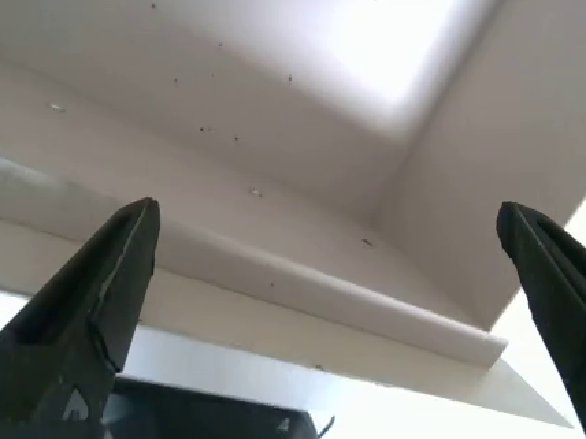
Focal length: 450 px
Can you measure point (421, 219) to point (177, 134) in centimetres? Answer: 15.6 centimetres
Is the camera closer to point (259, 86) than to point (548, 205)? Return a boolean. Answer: false
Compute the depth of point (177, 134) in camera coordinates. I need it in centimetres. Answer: 26.6 centimetres
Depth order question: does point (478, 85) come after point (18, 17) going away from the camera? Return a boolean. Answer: true
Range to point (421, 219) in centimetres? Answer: 27.6 centimetres
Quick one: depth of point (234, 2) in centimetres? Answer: 25.0 centimetres
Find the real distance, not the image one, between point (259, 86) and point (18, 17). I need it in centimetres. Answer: 12.7 centimetres
